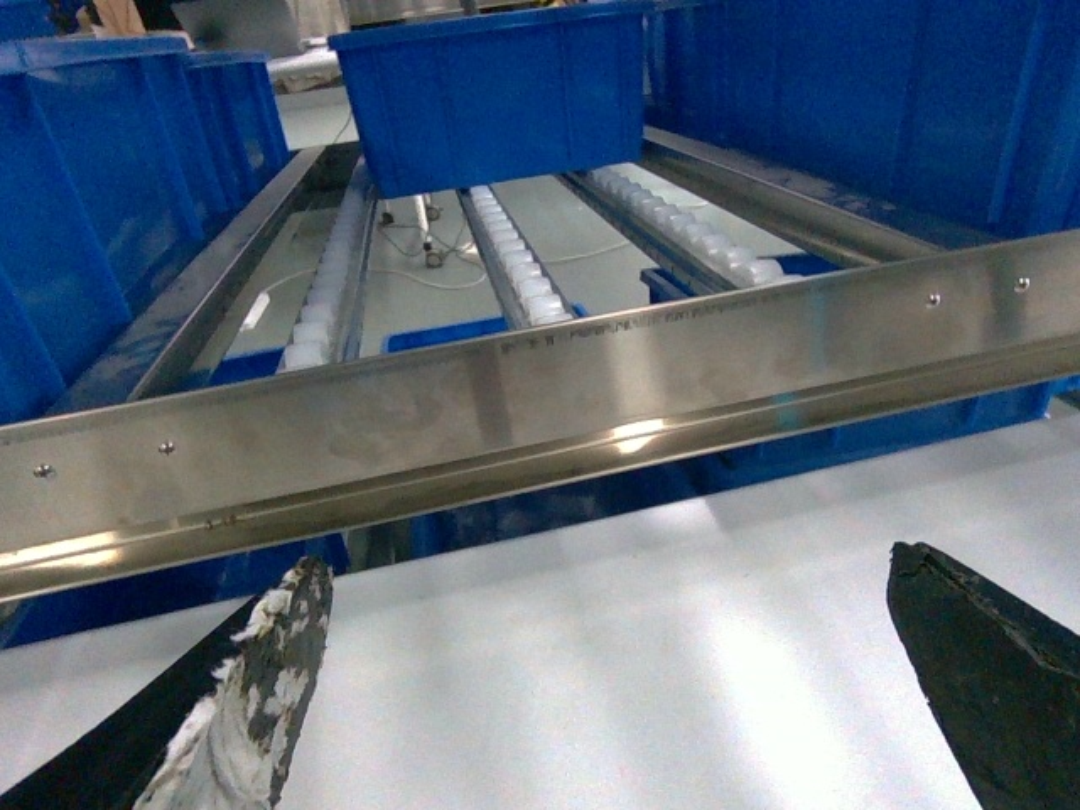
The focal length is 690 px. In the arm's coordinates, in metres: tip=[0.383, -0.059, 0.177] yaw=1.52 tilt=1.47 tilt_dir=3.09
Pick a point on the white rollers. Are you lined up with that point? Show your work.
White rollers: pixel (515, 279)
Where the gripper would land, going straight down: below the image
Gap right in the image: about -0.043 m
Gap up in the image: about 0.389 m
Image right, in the arm's axes = (cos(yaw), sin(yaw)) = (cos(1.52), sin(1.52)) = (0.051, 0.999)
Image up, in the arm's axes = (-sin(yaw), cos(yaw)) = (-0.999, 0.051)
Move = gap right * image right + gap up * image up = -0.043 * (0.051, 0.999) + 0.389 * (-0.999, 0.051) = (-0.391, -0.023) m
Goal = tip + move = (0.383, -0.059) + (-0.391, -0.023) = (-0.008, -0.082) m
Distance to move = sqrt((-0.391)^2 + (-0.023)^2) = 0.392 m
Lined up (within 0.02 m)? 0.392 >= 0.02, so no
